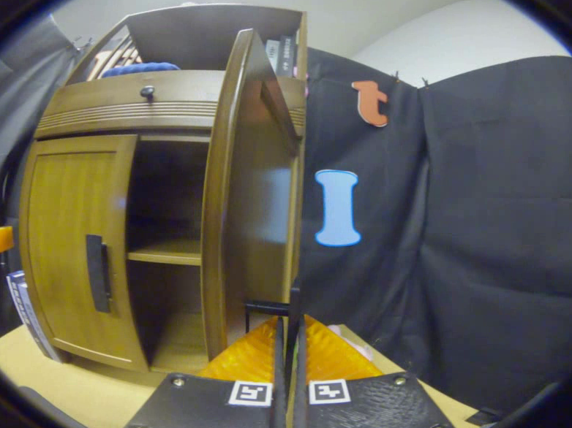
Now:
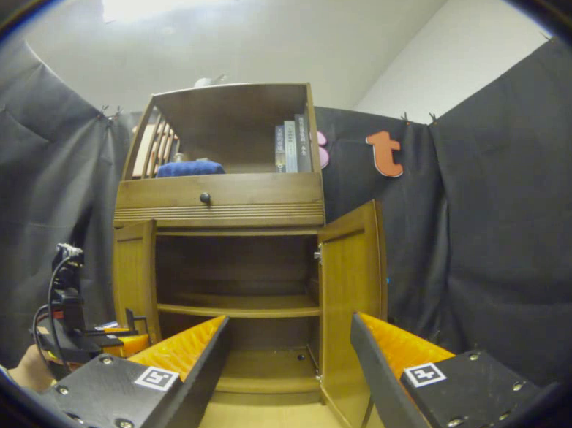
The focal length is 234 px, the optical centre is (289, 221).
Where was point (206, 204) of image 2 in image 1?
[147, 101]
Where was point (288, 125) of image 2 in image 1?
[271, 43]
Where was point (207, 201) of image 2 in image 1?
[148, 97]
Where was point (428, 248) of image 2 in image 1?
[404, 209]
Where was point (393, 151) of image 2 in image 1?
[380, 102]
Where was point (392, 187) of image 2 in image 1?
[373, 135]
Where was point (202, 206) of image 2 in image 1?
[141, 103]
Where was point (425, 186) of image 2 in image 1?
[409, 143]
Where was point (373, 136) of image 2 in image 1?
[360, 83]
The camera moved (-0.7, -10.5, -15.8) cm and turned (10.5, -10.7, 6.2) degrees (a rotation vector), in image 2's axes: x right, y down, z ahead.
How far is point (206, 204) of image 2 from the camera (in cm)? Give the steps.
Match in image 1: (147, 101)
Lens distortion: too large to triangulate
Estimated depth ≈ 54.4 cm
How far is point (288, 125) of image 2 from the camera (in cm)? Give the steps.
Match in image 1: (271, 43)
Lens distortion: too large to triangulate
Estimated depth ≈ 75.7 cm
